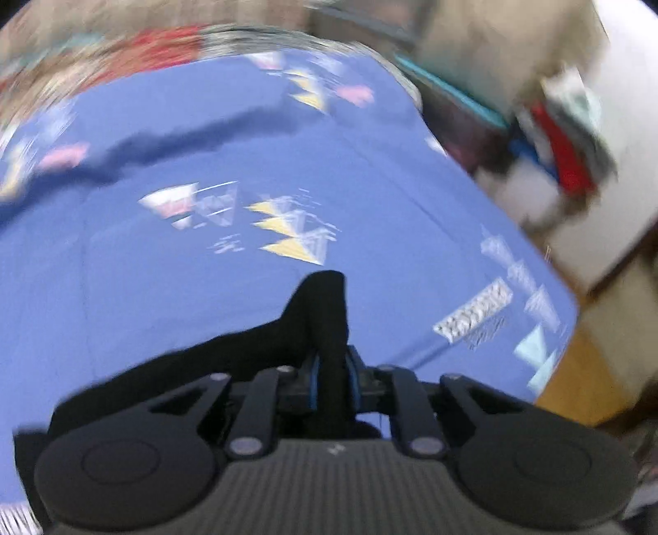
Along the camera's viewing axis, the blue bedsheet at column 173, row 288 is 30.7 cm out.
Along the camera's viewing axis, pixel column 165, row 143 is 40.0 cm out.
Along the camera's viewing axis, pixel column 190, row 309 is 29.7 cm out.
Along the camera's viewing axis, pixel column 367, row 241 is 40.5 cm out.
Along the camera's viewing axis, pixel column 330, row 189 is 45.5 cm out.
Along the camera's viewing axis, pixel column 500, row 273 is 42.9 cm out.
